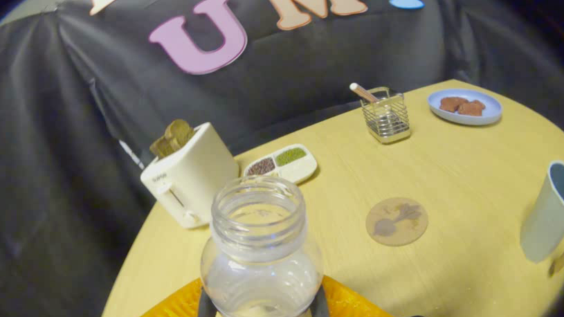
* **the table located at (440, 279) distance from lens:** 16.0 cm.
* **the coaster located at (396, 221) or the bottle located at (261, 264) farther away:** The coaster.
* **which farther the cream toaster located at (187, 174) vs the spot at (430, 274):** The cream toaster located at (187, 174).
